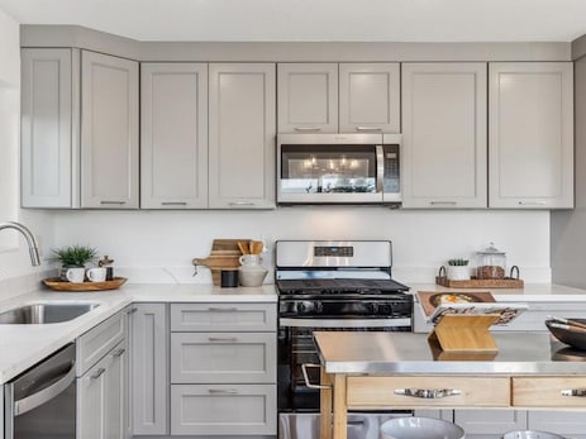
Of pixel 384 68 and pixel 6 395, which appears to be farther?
pixel 384 68

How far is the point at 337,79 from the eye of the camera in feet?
11.8

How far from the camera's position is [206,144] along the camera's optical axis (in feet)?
11.7

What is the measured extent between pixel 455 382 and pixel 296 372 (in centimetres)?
164

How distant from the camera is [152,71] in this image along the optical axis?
139 inches

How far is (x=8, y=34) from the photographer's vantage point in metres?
3.05

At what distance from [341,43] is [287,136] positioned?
2.18ft

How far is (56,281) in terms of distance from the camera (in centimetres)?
337

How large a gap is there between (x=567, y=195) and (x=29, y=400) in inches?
128

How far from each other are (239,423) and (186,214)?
1.39 meters

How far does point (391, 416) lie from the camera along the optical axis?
3231 mm

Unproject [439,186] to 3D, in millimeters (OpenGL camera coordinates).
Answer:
(904, 204, -3664)

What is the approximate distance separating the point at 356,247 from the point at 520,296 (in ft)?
3.37

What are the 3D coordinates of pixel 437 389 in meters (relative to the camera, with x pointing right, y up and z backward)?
(0.40, -0.47, -1.67)

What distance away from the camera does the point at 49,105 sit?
3243mm

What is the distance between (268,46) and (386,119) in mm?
853

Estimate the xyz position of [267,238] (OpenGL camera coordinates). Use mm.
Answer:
(-171, -126, -3901)

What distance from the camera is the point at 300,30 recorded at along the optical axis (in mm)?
3382

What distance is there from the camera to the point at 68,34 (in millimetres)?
3221

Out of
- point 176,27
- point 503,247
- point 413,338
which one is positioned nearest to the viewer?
point 413,338

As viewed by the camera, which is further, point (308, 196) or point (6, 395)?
point (308, 196)

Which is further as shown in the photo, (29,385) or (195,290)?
(195,290)

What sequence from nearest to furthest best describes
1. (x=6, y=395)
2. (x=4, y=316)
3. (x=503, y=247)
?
1. (x=6, y=395)
2. (x=4, y=316)
3. (x=503, y=247)
